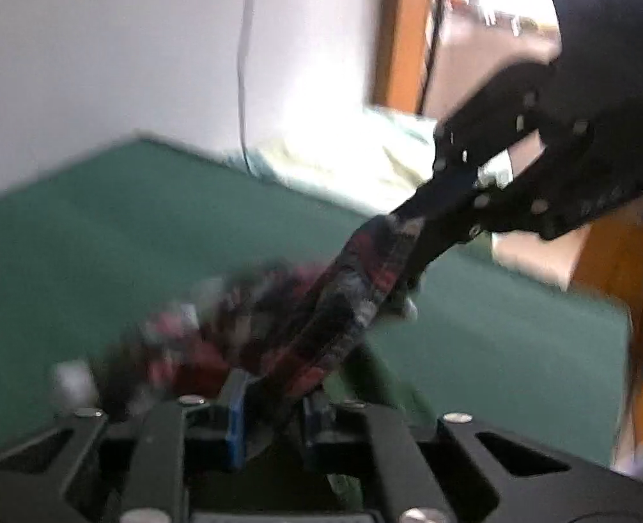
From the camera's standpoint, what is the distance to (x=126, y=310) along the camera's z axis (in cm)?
40.7

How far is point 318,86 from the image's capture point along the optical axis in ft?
3.939

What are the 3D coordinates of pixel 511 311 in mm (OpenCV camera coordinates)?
(191, 50, 452)

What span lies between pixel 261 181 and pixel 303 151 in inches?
19.19

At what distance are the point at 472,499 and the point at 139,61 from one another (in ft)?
2.661

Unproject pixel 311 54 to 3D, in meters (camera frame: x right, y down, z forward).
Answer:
(-0.020, -0.523, 1.123)

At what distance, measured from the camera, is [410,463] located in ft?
0.245

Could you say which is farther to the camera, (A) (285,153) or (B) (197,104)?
(A) (285,153)

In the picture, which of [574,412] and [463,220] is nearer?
[463,220]

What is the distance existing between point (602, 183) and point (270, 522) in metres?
0.181

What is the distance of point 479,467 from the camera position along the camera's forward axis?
7.3 cm

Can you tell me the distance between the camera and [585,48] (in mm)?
190

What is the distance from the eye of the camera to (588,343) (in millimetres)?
420

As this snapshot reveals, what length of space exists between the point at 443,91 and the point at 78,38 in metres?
1.935

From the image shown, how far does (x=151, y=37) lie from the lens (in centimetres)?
71.0

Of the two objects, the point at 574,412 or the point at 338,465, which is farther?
the point at 574,412

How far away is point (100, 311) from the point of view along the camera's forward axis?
402 mm

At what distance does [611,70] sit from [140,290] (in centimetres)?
41.8

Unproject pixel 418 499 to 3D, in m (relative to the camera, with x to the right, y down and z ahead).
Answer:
(0.015, 0.036, 0.064)

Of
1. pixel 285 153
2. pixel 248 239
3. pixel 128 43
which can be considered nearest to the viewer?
pixel 248 239

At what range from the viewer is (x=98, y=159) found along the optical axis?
67.5 cm

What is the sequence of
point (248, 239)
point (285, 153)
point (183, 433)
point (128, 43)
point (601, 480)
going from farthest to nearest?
point (285, 153) → point (128, 43) → point (248, 239) → point (183, 433) → point (601, 480)

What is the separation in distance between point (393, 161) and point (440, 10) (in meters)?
0.779
